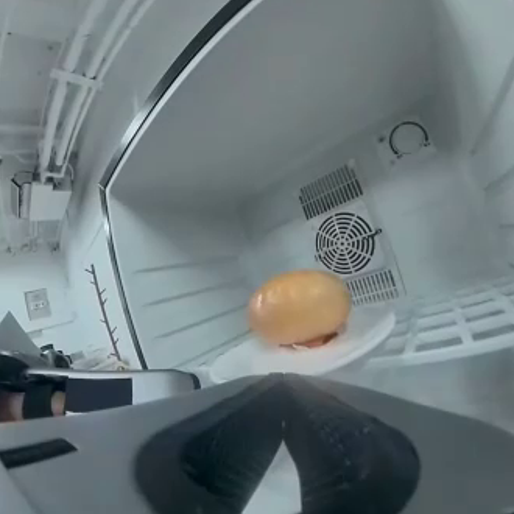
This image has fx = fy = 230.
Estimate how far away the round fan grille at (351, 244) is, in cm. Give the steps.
Real size ≈ 8.0 cm
Endpoints: (317, 237), (375, 250)
Apparent size = √((375 - 317)² + (250 - 237)²) = 59 px
Distance = focal length · real size / apparent size = 230 · 8.0 / 59 = 31.2 cm
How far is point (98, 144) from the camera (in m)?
1.773
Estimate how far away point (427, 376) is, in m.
0.257
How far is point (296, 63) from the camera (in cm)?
15.7
